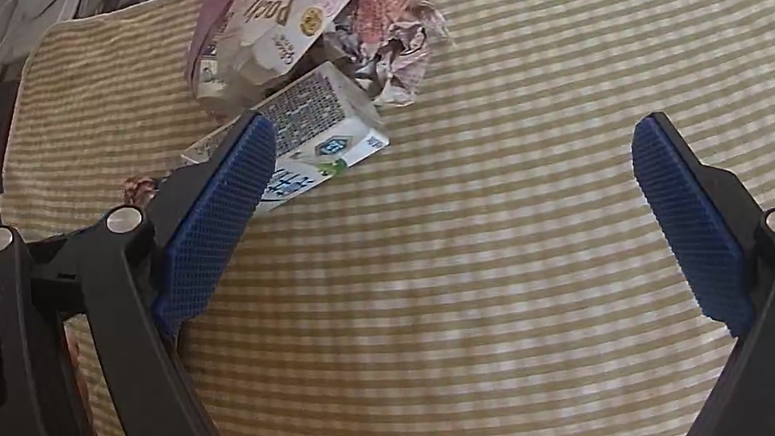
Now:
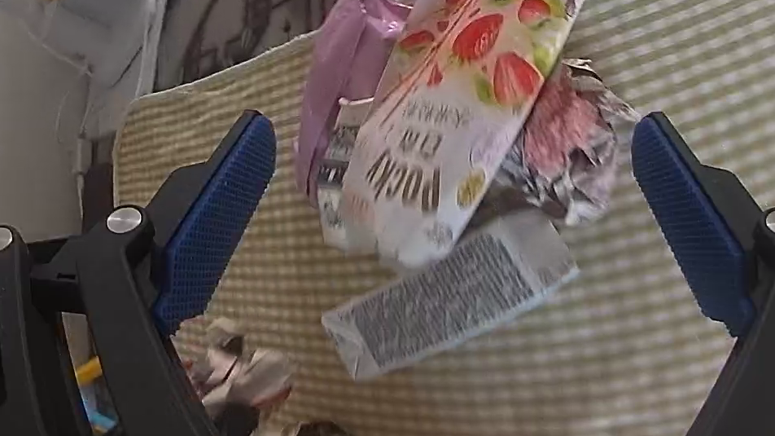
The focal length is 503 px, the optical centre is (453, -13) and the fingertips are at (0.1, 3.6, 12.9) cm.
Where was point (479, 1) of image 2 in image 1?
out of view
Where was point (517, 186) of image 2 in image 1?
[346, 54]
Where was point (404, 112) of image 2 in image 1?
out of view
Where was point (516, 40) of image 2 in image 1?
out of view
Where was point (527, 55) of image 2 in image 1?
out of view
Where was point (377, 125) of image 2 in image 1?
out of view
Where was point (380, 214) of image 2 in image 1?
[247, 28]
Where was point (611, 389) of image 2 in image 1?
[408, 252]
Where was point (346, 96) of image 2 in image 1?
out of view
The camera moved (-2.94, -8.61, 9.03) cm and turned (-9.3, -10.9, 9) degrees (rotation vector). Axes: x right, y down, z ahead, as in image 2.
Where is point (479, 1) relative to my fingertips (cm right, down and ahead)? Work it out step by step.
Match in image 1: out of view, so can't triangulate
Depth by eye ~ 20.7 cm
Right of the camera = (x - centre x) * depth / focal length = (479 - 453) * 20.7 / 503 = 1.1 cm
Down from the camera = (y - centre y) * depth / focal length = (1 - (-13)) * 20.7 / 503 = 0.6 cm
From the fingertips = (right, down, depth) - fingertips = (1.1, 0.6, 20.7) - (0.1, 3.6, 12.9) = (1.0, -3.0, 7.8) cm
Between the fingers? no
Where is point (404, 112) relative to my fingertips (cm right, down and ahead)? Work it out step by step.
Match in image 1: out of view, so can't triangulate
Depth by eye ~ 18.6 cm
Right of the camera = (x - centre x) * depth / focal length = (404 - 453) * 18.6 / 503 = -1.8 cm
Down from the camera = (y - centre y) * depth / focal length = (112 - (-13)) * 18.6 / 503 = 4.6 cm
From the fingertips = (right, down, depth) - fingertips = (-1.8, 4.6, 18.6) - (0.1, 3.6, 12.9) = (-1.9, 1.0, 5.7) cm
Between the fingers? no
